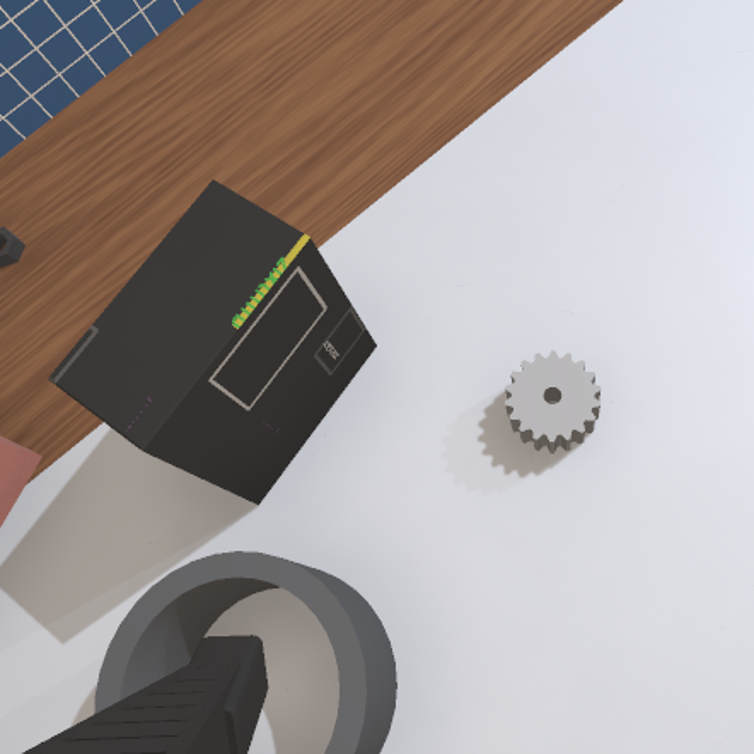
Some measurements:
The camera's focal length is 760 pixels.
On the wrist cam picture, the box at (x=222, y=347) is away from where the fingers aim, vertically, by 2.4 cm up.
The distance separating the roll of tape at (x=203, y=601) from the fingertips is 18.7 cm.
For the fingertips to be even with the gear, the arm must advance 17.6 cm.
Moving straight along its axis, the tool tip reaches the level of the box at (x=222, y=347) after 12.2 cm.
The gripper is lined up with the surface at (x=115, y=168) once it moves 17.6 cm left and 7.5 cm up.
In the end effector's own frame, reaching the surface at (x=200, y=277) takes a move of 9.0 cm left, 4.4 cm up and 13.7 cm forward.
